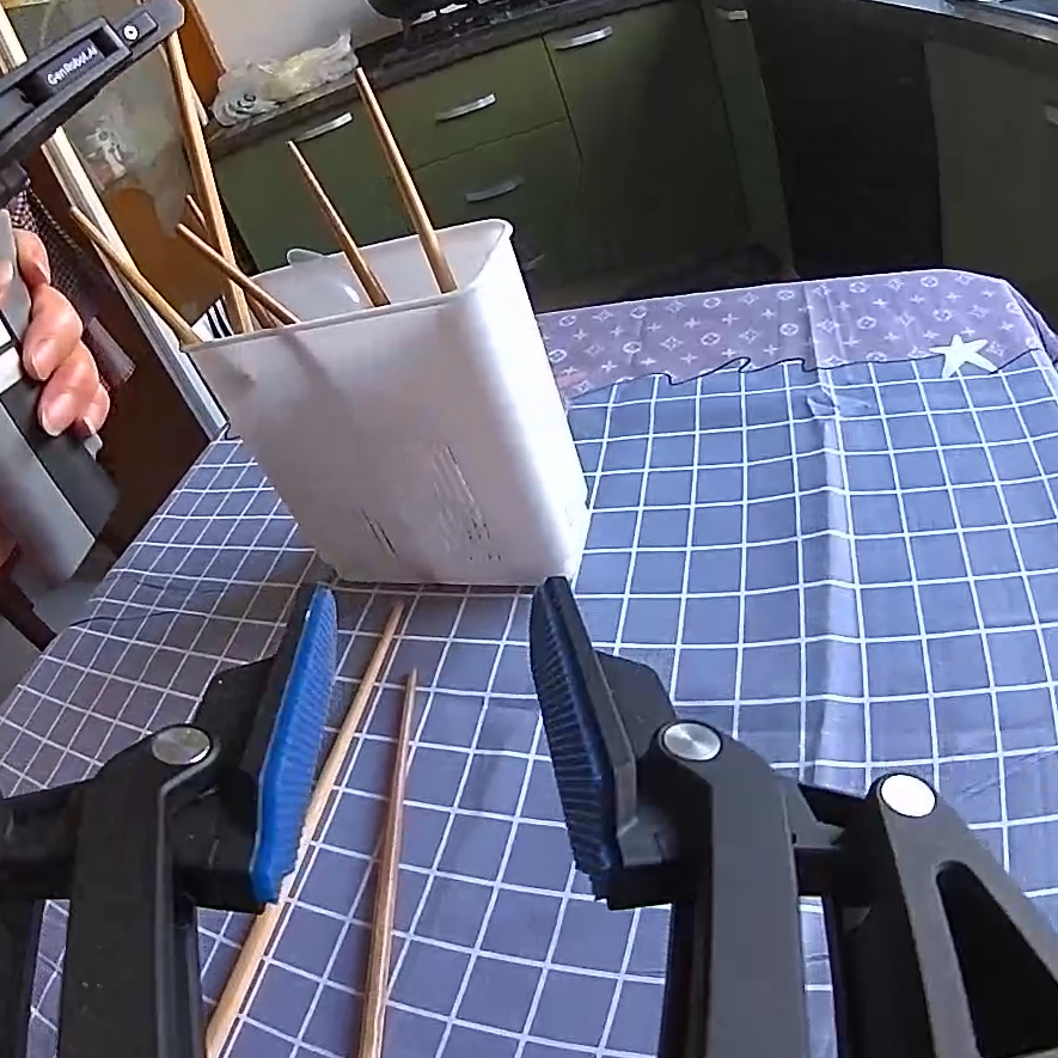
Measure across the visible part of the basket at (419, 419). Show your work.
Physical span ≈ 16.3 cm
Opposite edges: (340, 254), (439, 585)
Apparent span = √((439 - 340)² + (585 - 254)²) = 345 px
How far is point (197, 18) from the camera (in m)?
1.917
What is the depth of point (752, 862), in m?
0.058
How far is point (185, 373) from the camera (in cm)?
135.8
